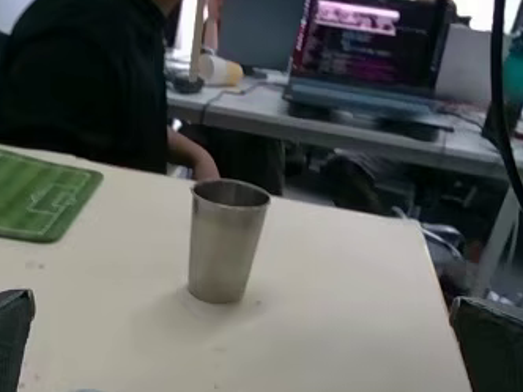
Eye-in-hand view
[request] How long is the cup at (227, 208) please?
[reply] around 3.9 inches
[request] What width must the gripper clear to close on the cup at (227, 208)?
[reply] around 2.1 inches
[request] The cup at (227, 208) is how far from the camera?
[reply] around 18.0 inches
